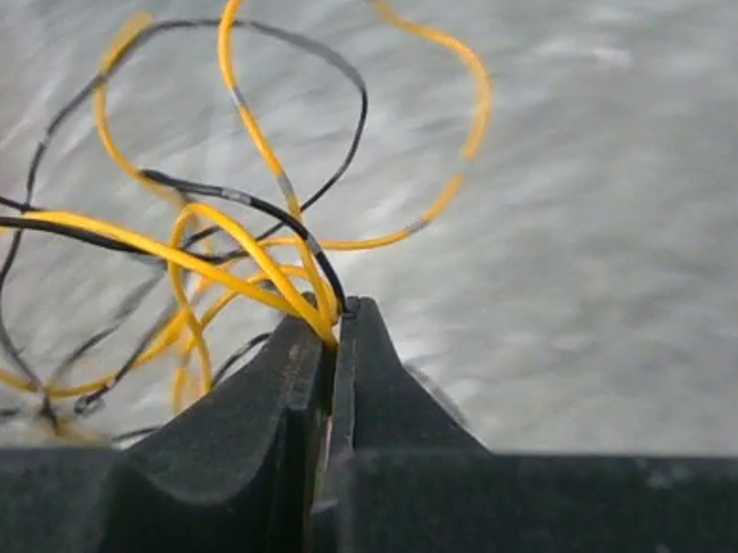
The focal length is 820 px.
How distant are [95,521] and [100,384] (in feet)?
1.042

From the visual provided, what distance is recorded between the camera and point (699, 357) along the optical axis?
24.5 centimetres

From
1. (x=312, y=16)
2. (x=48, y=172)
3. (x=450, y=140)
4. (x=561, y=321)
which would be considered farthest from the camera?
(x=48, y=172)

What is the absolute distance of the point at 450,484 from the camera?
0.033m

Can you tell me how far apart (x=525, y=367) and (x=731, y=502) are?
237 millimetres

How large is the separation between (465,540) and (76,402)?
13.07 inches

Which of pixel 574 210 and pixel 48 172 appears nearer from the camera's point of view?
pixel 574 210

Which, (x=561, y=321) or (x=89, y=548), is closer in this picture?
(x=89, y=548)

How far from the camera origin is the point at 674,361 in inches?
9.77

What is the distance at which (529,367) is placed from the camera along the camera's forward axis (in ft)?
0.869

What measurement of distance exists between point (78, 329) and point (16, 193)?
0.079 metres

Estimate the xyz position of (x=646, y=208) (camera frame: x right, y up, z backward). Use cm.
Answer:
(8.8, 2.2, -25.9)

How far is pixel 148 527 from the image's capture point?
40mm

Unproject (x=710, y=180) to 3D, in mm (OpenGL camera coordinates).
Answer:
(106, 30, -252)

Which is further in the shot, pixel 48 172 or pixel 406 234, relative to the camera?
pixel 48 172

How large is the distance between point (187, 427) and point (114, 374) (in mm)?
259

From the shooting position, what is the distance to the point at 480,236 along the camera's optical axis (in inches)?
10.99

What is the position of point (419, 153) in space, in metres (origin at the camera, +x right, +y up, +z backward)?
(0.018, 0.045, -0.294)

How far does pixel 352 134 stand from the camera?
307mm

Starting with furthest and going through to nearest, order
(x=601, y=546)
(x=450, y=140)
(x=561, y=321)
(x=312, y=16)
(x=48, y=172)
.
(x=48, y=172), (x=312, y=16), (x=450, y=140), (x=561, y=321), (x=601, y=546)

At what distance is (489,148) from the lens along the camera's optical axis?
0.283m

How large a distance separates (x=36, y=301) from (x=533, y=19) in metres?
0.238

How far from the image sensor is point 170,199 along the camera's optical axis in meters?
0.336
